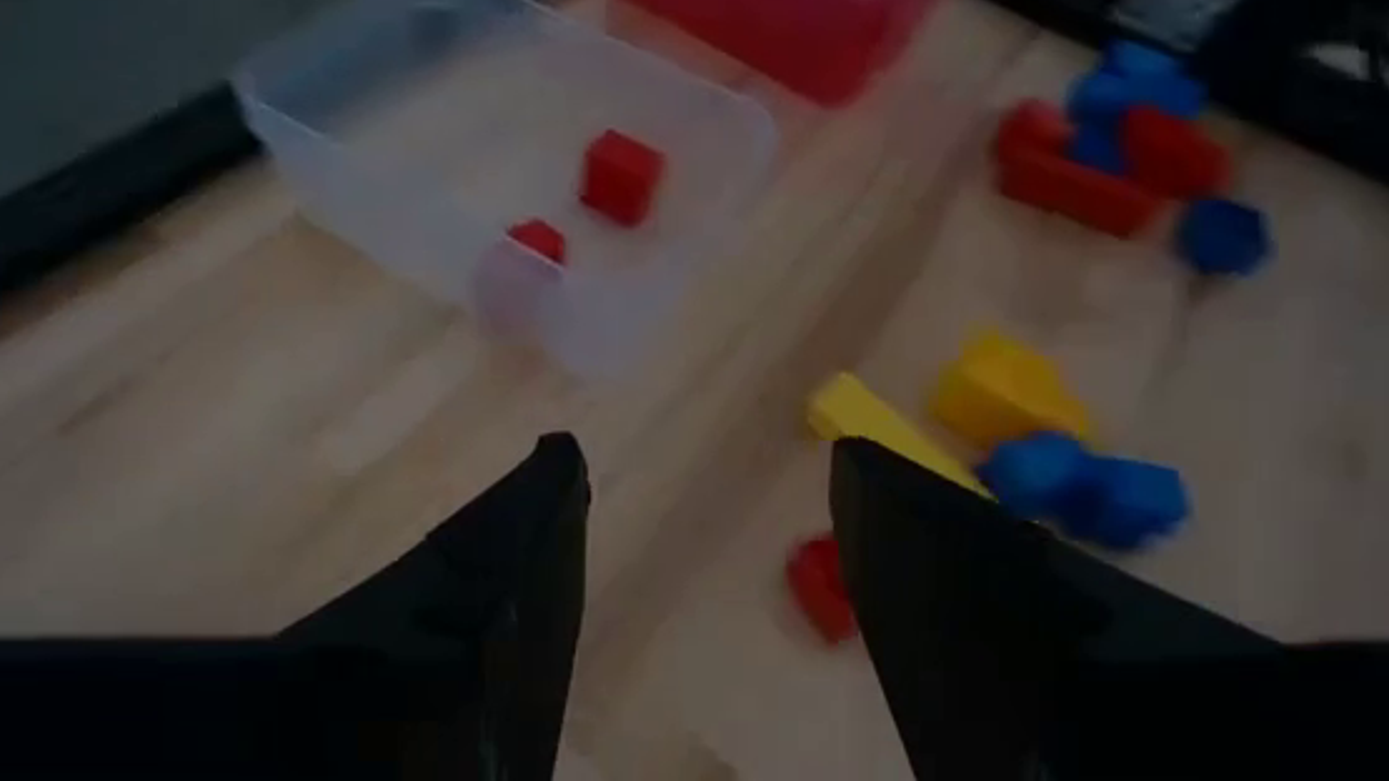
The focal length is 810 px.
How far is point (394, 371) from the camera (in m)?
0.31
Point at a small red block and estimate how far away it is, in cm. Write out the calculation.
Position in the image: (814, 564)
Edges: (806, 540), (832, 642)
Size in pixels = sqrt((832 - 806)**2 + (642 - 540)**2) = 105 px
True size ~ 3.5 cm
Distance = focal length * true size / size in pixels = 810 * 3.5 / 105 = 27.0 cm
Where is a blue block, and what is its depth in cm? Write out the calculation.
Position in the image: (1225, 241)
Edges: (1223, 201), (1223, 274)
Size in pixels = 274 - 201 = 73 px
True size ~ 3.8 cm
Distance = focal length * true size / size in pixels = 810 * 3.8 / 73 = 42.2 cm
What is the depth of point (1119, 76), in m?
0.46
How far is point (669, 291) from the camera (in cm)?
35.4
